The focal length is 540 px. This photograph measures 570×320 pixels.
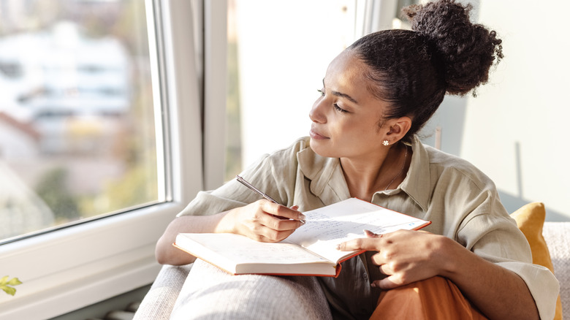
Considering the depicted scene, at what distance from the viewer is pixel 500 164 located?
6.44 feet

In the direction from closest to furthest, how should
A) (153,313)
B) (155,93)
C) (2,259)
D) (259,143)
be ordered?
1. (153,313)
2. (2,259)
3. (155,93)
4. (259,143)

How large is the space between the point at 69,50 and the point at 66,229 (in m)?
0.56

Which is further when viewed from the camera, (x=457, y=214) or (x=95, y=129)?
(x=95, y=129)

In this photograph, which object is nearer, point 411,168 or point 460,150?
point 411,168

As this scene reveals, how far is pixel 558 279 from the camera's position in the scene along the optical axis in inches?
57.9

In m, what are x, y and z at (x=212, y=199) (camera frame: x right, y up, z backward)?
(-0.19, -0.10, -1.40)

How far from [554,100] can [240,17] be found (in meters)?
1.13

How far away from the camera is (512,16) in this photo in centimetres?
189

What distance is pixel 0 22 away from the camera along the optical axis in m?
1.43

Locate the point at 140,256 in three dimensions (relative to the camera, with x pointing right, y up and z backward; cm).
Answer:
(-51, -34, -190)

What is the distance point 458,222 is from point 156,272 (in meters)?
1.15

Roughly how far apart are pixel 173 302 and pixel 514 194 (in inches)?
50.4

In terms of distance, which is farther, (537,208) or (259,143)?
(259,143)

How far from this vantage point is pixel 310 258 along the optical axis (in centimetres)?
102

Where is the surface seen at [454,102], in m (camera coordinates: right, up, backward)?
(0.68, 0.23, -2.16)

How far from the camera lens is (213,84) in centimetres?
195

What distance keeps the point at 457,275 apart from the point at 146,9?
132 centimetres

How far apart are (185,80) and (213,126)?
22cm

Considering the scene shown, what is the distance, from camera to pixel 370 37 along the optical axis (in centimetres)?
135

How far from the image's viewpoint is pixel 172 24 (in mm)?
1776

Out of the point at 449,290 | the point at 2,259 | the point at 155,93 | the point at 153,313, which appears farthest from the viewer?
the point at 155,93

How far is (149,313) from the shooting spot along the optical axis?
1.22 metres
